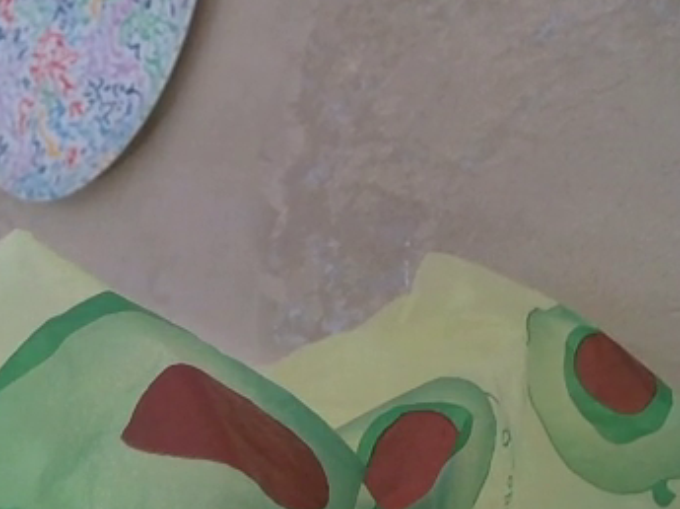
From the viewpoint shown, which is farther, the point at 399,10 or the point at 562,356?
the point at 399,10

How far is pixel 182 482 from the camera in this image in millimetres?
78

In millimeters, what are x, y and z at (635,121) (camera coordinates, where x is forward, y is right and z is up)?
(247, 92, 41)

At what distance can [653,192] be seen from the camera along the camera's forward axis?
24.1cm

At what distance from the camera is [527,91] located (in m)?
0.27

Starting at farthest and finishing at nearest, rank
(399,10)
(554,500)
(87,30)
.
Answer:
1. (87,30)
2. (399,10)
3. (554,500)

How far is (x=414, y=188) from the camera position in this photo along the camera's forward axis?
296mm

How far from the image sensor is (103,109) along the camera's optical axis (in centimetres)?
42.6

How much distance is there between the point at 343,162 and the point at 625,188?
0.377 feet

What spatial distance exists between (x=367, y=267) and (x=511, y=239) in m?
0.06

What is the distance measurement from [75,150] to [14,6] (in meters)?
0.14

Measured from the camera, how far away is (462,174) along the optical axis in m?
0.28

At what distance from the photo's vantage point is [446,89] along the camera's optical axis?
0.29 m

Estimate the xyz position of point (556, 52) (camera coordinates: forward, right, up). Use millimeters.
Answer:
(266, 73, 68)

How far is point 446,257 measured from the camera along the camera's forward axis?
0.28 m

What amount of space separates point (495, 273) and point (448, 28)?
0.312ft

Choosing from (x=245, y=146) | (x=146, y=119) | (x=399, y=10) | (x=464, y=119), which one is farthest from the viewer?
(x=146, y=119)

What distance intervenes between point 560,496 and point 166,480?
167 mm

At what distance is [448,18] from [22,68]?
316 mm

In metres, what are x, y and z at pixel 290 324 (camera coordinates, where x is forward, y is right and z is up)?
(0.328, -0.021, -0.030)

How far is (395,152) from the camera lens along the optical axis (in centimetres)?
30.4

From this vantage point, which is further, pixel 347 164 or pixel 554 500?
pixel 347 164

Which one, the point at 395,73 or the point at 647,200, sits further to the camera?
the point at 395,73
